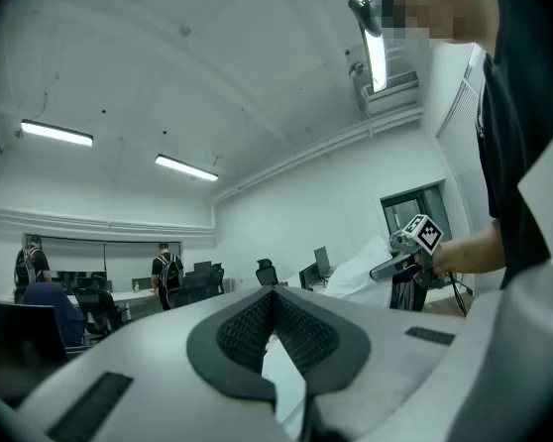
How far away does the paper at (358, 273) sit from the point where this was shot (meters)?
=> Around 0.33 m
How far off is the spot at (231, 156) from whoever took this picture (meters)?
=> Around 3.06 m
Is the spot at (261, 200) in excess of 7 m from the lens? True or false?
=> False
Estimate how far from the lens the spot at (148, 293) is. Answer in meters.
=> Around 2.14 m
